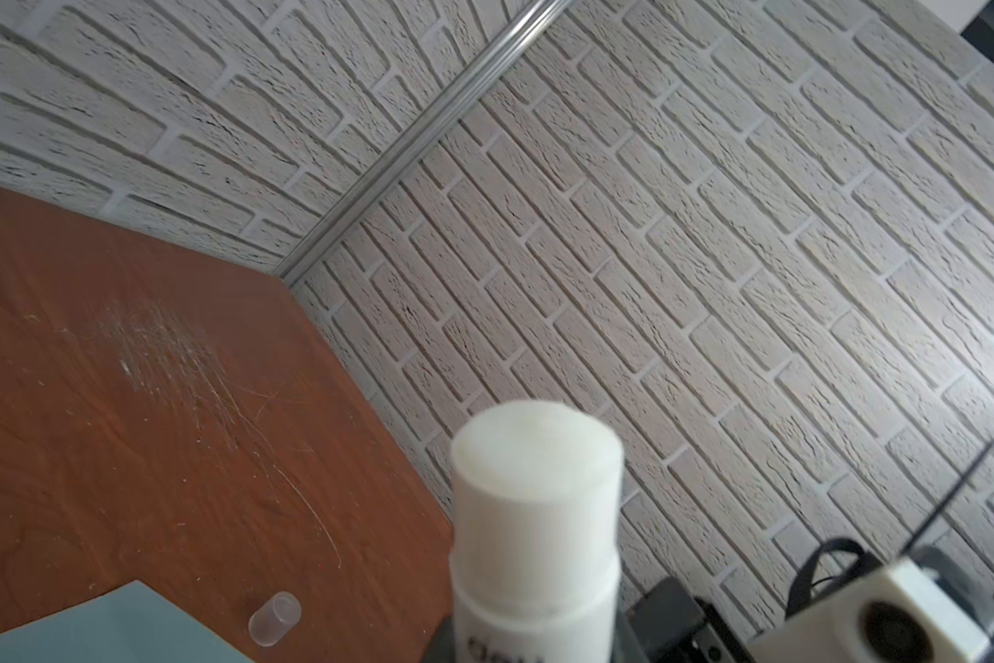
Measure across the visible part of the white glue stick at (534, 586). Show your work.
Actual span ≈ 2.3 cm
Opposite edges: (453, 586), (617, 586)
Span in pixels = 617 - 453 = 164 px
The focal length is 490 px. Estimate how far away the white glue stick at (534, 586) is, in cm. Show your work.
Distance from the camera = focal length * actual span / span in pixels = 490 * 2.3 / 164 = 6.9 cm
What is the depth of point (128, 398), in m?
0.400
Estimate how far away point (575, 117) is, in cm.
76.3
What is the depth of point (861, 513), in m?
0.654
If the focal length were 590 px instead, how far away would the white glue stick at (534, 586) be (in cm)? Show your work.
Distance from the camera = focal length * actual span / span in pixels = 590 * 2.3 / 164 = 8.3 cm
